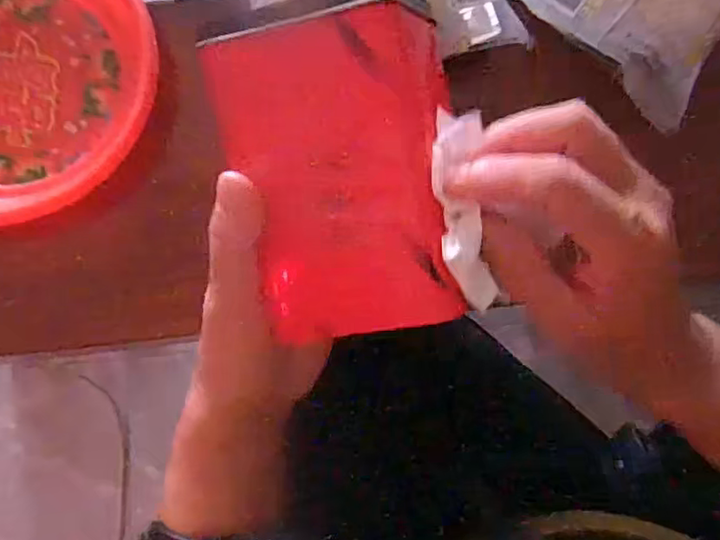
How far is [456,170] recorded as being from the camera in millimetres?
232

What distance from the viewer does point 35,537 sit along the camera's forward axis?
1.09 meters

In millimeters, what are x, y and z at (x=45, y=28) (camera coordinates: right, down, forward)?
(-182, -141, 382)

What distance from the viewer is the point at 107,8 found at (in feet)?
1.22

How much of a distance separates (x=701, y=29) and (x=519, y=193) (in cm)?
18.1

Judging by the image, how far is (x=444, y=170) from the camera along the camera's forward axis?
23.3 centimetres

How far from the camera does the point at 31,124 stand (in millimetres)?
373

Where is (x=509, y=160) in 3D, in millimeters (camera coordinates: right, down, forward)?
(55, -39, 222)

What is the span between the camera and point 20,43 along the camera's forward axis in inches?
15.01

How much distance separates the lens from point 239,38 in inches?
10.01

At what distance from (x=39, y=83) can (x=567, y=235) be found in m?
0.32

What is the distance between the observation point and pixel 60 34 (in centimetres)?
38.0

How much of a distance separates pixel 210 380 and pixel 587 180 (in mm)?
187

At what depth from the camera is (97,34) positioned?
0.38 m

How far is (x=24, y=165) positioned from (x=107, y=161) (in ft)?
0.17

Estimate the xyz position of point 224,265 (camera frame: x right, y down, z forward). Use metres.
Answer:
(-0.055, -0.001, 0.269)
